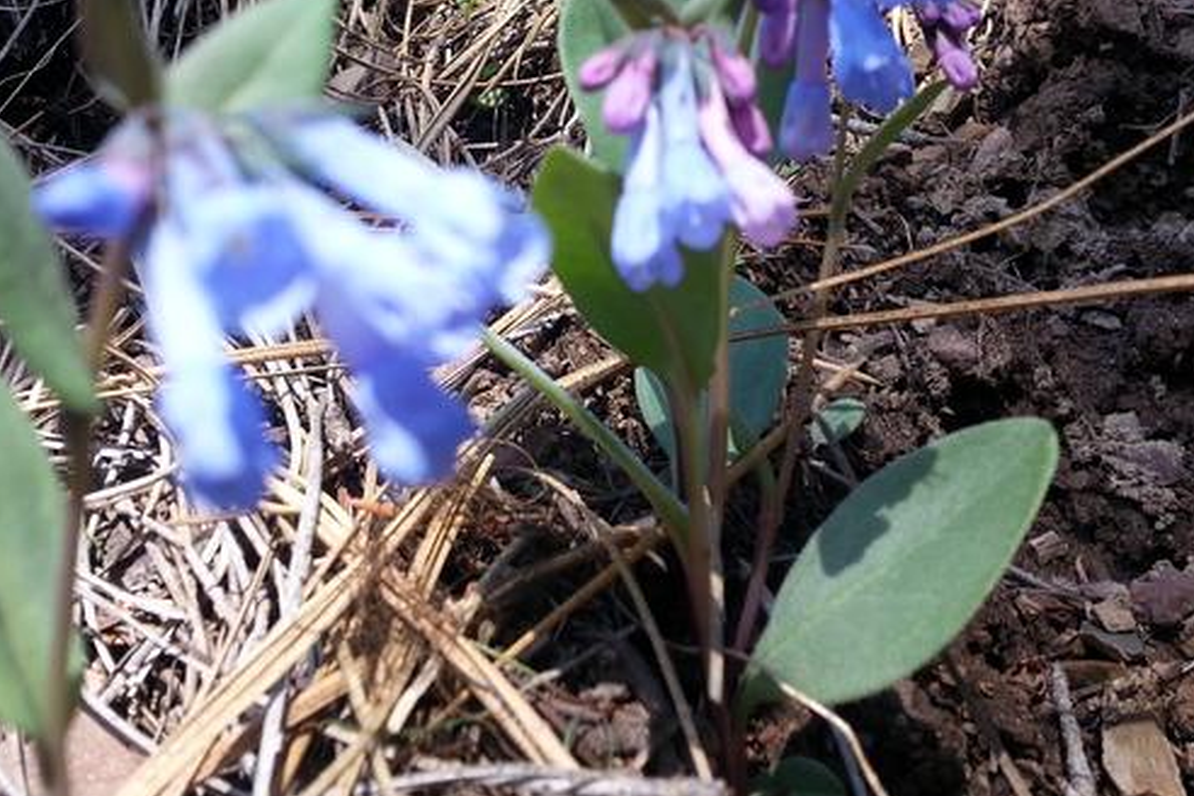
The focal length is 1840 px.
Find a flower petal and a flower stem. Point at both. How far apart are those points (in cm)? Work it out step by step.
Flower petal: at (202, 379), depth ≈ 13.1 cm
Flower stem: at (71, 537), depth ≈ 14.6 cm
Offset across the image ≈ 2.0 cm
Depth offset = 14.6 − 13.1 = 1.5 cm
Straight-line distance = √(offset across the image² + depth offset²) = √(2.0² + 1.5²) = 2.5 cm
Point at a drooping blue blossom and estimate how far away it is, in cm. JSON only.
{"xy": [292, 265], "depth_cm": 12.9}
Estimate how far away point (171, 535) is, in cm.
20.4
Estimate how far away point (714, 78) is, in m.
0.16
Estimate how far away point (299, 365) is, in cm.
23.0
